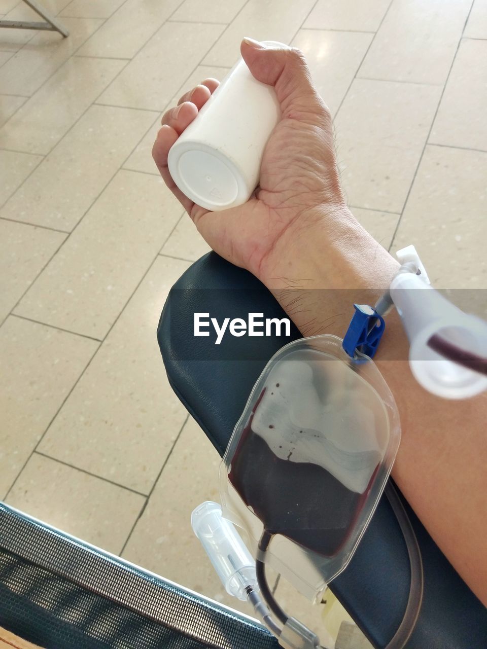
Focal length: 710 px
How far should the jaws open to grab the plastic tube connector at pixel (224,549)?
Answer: That'd be about 19 mm.
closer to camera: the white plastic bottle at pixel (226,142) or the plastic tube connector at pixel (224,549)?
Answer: It looks like the white plastic bottle is nearer.
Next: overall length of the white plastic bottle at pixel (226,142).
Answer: My estimate is 76 mm.
